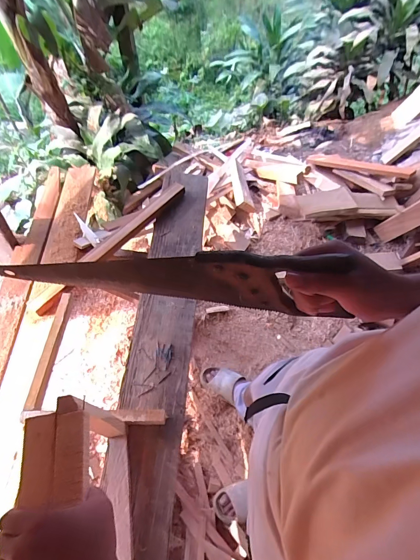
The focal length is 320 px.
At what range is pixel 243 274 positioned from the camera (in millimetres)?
369

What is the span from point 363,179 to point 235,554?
195.4 cm

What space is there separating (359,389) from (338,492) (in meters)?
0.088

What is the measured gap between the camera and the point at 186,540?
108.7 cm

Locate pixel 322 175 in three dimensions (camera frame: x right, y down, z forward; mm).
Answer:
(720, -668, 2038)

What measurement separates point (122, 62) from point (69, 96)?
0.346 meters

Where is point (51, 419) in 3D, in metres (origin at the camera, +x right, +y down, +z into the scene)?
(-0.213, 0.188, 0.432)

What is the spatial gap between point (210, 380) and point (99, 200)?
3.049 feet

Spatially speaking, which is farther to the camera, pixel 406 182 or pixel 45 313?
pixel 406 182

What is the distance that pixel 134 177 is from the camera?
66.88 inches

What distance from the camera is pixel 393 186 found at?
1.845 meters

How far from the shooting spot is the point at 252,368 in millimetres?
1447

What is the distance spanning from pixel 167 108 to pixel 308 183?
3.238 ft

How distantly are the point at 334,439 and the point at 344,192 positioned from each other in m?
1.753

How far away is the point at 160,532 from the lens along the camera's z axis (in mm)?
612

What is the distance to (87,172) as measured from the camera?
44.74 inches

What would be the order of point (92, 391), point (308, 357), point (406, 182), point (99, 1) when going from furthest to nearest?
point (406, 182) > point (99, 1) > point (92, 391) > point (308, 357)

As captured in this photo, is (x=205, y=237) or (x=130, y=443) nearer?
(x=130, y=443)

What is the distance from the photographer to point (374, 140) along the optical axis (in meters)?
2.264

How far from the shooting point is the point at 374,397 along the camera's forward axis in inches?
10.75

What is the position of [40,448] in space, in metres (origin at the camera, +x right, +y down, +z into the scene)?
(-0.218, 0.216, 0.413)

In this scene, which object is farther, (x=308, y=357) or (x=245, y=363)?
(x=245, y=363)

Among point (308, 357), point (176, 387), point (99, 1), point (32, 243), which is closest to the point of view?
point (308, 357)
